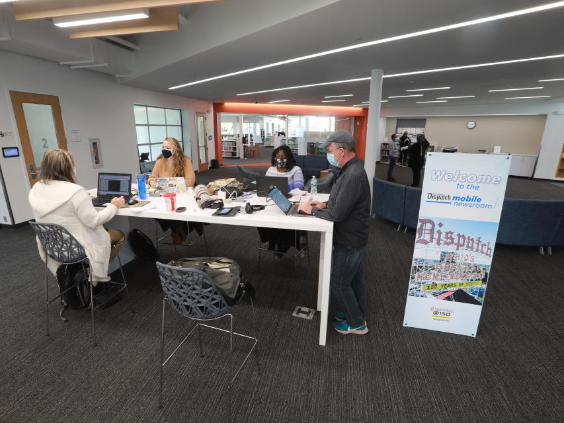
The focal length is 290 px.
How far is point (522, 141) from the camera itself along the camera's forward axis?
40.8ft

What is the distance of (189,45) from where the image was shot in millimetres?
4788

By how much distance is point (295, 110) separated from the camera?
1498 centimetres

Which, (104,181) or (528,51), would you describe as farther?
(528,51)

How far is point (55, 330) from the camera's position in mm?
2608

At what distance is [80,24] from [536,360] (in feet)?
19.4

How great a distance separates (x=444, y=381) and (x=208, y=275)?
6.15 ft

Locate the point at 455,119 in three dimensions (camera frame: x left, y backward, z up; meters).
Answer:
(-8.31, -13.97, 4.40)

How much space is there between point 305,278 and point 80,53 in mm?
5644

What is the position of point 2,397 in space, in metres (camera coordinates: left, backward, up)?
(1.90, -1.95, -1.27)

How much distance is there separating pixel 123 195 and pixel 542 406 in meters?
3.85

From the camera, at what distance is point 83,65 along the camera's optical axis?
227 inches

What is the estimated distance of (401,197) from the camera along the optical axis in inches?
198

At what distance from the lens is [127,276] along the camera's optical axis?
3531mm

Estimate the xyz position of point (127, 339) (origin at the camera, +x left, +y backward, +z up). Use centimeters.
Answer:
(135, -250, -111)

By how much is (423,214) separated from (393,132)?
15196mm

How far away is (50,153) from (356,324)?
117 inches

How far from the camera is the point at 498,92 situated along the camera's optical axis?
9.29m

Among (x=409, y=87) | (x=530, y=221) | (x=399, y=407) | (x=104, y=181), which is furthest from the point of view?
(x=409, y=87)

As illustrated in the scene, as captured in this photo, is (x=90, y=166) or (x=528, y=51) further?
(x=90, y=166)

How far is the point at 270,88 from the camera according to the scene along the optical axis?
9.03 m

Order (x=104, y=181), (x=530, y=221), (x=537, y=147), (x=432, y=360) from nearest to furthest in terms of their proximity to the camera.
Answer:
(x=432, y=360) < (x=104, y=181) < (x=530, y=221) < (x=537, y=147)
